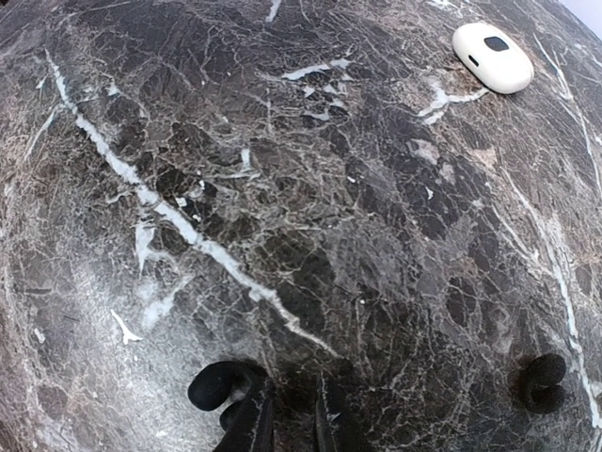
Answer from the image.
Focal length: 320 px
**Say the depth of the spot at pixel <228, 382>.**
10.1 cm

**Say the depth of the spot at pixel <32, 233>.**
12.1 cm

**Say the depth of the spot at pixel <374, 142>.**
14.0 cm

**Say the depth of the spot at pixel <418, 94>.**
15.2 cm

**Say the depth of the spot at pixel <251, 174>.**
13.3 cm

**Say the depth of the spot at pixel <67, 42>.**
17.2 cm

